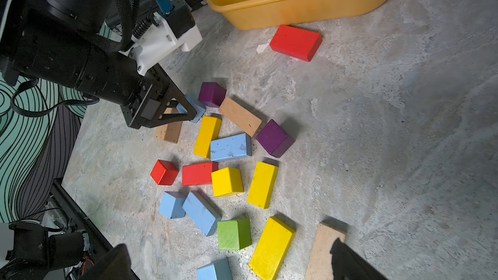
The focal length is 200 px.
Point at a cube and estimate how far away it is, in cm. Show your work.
Position in the image: (170, 205)
Opposite edges: (160, 204), (182, 205)
Span in pixels = √((182 − 160)² + (205 − 204)²) = 22 px
Physical span ≈ 3.4 cm
Depth = focal length × physical span / span in pixels = 200 × 3.4 / 22 = 30.9 cm
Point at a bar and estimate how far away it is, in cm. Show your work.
Position in the image: (230, 147)
Opposite edges: (210, 151), (251, 144)
Span in pixels = √((251 − 210)² + (151 − 144)²) = 42 px
Physical span ≈ 6.1 cm
Depth = focal length × physical span / span in pixels = 200 × 6.1 / 42 = 29.0 cm
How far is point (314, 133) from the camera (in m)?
0.24
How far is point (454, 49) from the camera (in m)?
0.19
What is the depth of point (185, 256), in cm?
30.0
